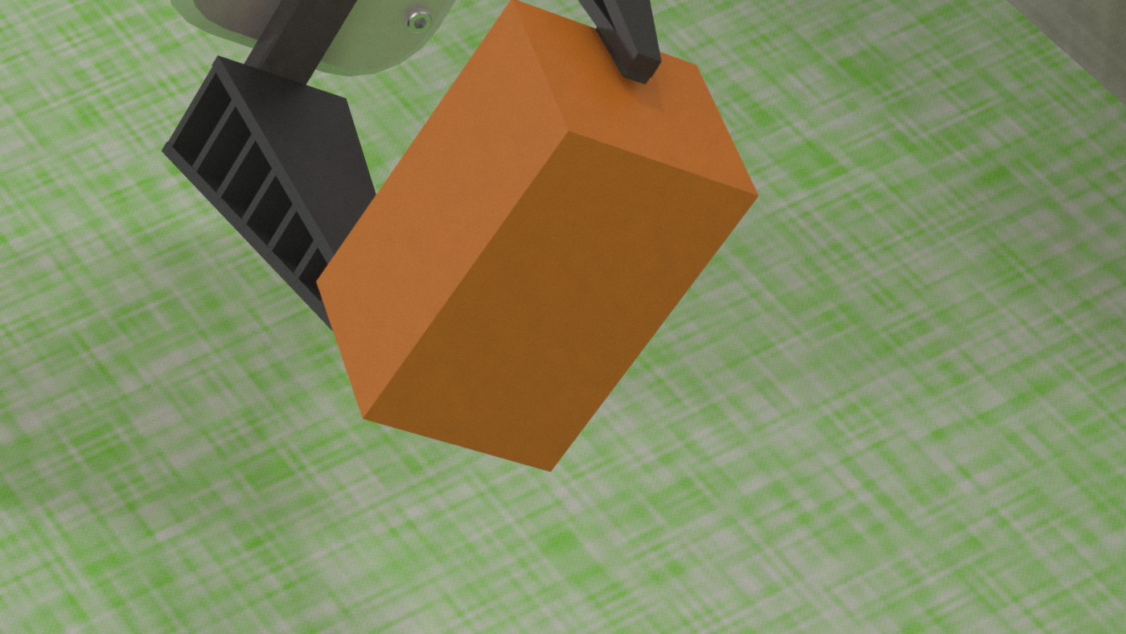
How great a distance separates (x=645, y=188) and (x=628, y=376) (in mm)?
286

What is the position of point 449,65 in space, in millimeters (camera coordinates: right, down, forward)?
(-29, -64, 975)

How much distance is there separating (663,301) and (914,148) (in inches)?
12.98

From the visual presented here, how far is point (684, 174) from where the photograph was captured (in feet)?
2.00

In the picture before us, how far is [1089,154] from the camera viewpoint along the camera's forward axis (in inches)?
37.13

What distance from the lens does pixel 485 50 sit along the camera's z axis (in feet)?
2.05

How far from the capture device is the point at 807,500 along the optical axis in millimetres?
863

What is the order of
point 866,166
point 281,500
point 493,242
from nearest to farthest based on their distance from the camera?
1. point 493,242
2. point 281,500
3. point 866,166

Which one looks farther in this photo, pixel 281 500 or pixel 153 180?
pixel 153 180

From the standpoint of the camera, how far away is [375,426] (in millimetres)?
884

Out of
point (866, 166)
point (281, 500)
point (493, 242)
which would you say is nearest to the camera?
point (493, 242)

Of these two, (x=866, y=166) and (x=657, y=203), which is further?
(x=866, y=166)

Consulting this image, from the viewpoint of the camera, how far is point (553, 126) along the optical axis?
0.60 metres

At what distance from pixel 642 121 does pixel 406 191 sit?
0.147ft

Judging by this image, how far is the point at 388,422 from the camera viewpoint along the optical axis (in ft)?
2.06

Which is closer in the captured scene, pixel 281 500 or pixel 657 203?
pixel 657 203

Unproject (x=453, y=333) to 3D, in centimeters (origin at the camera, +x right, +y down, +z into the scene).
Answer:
(-1.8, 0.3, 61.9)

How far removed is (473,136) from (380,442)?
0.27 meters

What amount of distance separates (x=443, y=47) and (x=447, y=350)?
1.203 ft

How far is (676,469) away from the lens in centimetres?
87.2

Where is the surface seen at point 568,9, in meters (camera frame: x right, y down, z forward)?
(0.001, -0.080, 0.989)

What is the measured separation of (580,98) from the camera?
1.993ft

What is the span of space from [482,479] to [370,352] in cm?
24.4
